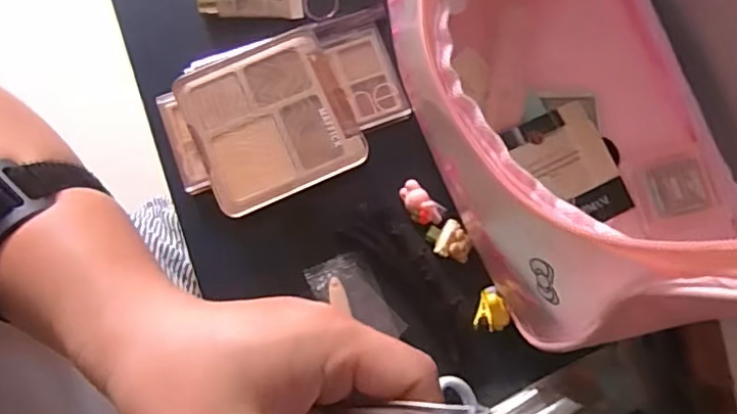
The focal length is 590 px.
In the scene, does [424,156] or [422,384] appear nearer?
[422,384]

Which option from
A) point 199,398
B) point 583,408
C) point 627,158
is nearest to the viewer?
point 199,398

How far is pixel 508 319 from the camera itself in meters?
0.295

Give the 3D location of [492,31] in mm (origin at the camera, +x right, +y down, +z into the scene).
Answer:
(68, -97, 325)

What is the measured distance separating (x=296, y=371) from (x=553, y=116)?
19.9 centimetres

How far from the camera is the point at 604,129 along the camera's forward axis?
0.323 meters

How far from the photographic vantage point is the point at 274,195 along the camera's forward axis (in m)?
0.294

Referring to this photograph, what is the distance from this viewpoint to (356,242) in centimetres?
30.2

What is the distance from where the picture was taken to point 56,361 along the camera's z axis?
0.316 meters

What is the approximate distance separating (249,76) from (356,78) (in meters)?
0.059

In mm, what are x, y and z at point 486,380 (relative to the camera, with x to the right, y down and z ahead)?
(58, 85, 290)

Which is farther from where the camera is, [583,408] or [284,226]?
[284,226]

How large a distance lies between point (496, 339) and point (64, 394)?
0.231m

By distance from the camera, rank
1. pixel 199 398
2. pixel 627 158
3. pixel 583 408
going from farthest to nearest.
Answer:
pixel 627 158
pixel 583 408
pixel 199 398

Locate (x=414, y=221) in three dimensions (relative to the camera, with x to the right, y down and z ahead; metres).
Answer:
(0.024, 0.008, 0.312)

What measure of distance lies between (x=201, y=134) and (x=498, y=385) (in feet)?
0.642

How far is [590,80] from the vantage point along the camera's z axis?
32.9 centimetres

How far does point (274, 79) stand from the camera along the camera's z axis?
30.4 cm

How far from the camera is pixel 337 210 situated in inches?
13.64

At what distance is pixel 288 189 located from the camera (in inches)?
11.63

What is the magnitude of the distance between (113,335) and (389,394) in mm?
100

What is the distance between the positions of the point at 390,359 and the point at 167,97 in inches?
7.71

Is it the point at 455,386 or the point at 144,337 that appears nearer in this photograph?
the point at 144,337
